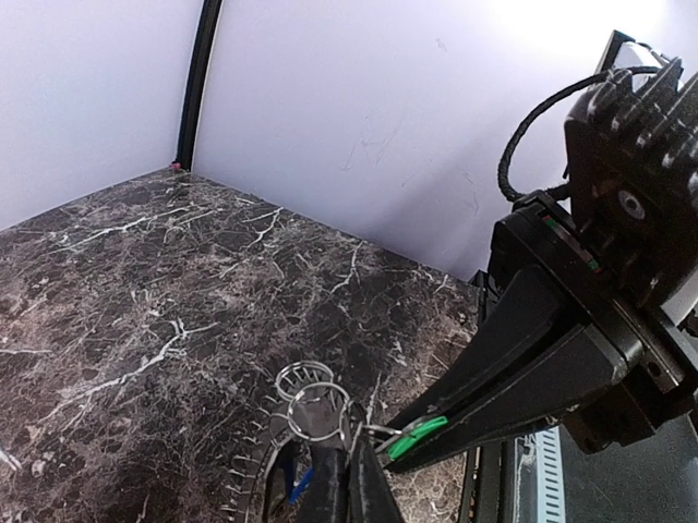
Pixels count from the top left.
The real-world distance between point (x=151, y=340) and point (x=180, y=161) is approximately 60.8 cm.
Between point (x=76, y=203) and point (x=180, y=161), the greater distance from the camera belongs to point (x=180, y=161).
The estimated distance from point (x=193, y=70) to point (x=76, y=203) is 40.4 cm.
